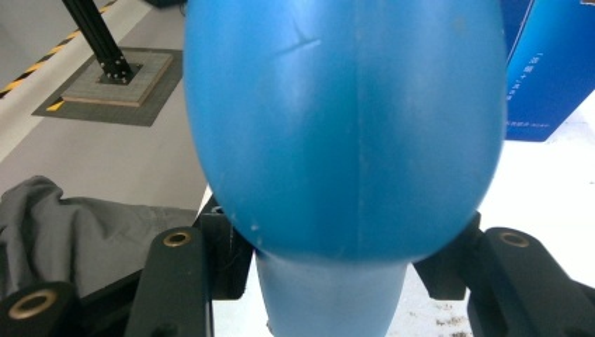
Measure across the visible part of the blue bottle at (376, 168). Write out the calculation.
Real size: about 5.5 cm
Endpoints: (204, 168), (494, 168)
Apparent size = 494 - 204 = 290 px
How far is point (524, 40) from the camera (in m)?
0.266
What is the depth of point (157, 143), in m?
1.310
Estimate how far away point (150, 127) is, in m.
1.379
